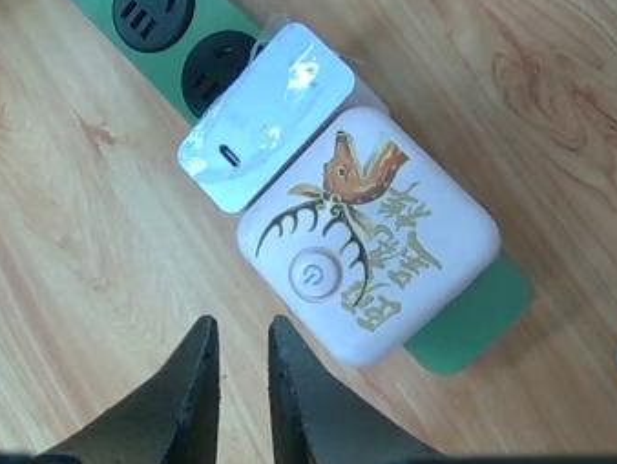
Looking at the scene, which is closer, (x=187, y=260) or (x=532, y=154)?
(x=532, y=154)

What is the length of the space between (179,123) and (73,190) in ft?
0.204

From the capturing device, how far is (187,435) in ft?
0.282

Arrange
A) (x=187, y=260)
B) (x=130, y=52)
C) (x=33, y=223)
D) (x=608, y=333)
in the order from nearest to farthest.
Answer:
(x=608, y=333) → (x=130, y=52) → (x=187, y=260) → (x=33, y=223)

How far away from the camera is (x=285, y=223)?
198mm

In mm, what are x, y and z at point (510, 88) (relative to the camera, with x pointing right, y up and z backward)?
(74, 53, -269)

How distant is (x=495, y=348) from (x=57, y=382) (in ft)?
0.651

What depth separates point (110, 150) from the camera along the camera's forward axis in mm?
319

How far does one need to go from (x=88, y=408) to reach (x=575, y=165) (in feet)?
0.761

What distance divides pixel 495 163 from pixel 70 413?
0.219m

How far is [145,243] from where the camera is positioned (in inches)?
12.31

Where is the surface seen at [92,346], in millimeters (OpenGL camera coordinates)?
(-100, -53, -320)

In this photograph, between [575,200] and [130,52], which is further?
[130,52]

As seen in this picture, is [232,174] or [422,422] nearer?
[232,174]

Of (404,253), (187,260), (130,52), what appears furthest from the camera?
(187,260)

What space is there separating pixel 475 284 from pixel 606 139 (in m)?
0.074

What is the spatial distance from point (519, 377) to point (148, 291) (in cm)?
15.8

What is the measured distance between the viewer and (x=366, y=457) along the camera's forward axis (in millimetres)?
79

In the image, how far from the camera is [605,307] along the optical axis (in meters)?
0.258

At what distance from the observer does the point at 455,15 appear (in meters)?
0.275

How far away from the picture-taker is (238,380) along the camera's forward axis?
0.299 metres

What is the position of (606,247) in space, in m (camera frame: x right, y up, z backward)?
(0.105, -0.006, -0.259)

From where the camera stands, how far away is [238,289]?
30.0cm
